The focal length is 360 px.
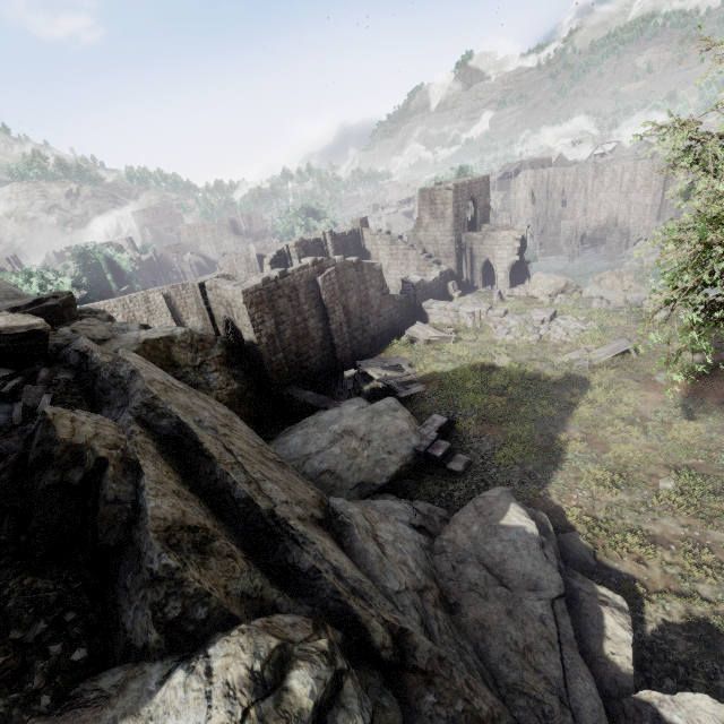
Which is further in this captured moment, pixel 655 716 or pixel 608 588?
pixel 608 588

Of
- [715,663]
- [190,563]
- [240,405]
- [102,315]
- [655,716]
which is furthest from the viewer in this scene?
[102,315]

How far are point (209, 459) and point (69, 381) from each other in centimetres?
660

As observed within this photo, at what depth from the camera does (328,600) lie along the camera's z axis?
5535mm

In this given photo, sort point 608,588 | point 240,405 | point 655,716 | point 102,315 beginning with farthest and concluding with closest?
point 102,315 > point 240,405 > point 608,588 > point 655,716

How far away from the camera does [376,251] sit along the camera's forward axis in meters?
36.2

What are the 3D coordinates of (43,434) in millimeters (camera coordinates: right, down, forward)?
(-4965, 1138, 5645)

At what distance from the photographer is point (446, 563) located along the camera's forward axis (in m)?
8.89

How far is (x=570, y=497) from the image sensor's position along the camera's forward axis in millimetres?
11695

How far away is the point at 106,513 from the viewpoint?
526cm

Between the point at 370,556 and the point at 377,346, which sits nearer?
the point at 370,556

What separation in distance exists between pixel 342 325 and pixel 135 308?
25.0m

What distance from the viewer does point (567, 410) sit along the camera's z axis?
15.7m

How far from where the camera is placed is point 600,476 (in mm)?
11969

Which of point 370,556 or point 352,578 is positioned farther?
point 370,556

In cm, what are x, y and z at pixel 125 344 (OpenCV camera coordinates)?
(-941, -70, 1438)

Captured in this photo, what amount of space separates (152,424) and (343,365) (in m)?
16.1

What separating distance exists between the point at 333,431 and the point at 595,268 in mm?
43610

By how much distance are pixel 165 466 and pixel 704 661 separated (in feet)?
38.3

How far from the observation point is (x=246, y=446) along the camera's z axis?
32.6 feet

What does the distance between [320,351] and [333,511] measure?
14.4 m

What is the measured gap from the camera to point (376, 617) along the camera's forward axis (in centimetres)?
540

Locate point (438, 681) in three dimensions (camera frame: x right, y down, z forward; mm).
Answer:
(1043, 4366, 4945)
